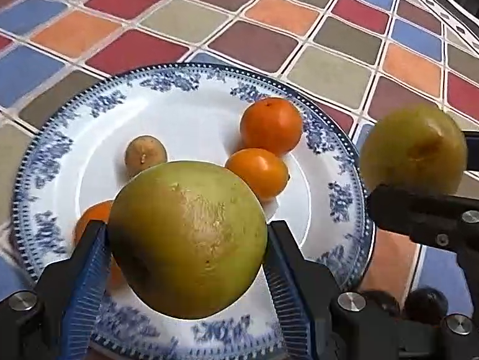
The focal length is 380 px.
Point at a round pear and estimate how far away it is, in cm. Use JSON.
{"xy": [188, 238], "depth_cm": 8.6}
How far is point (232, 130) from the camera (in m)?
0.262
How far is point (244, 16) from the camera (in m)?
0.379
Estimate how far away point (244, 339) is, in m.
0.160
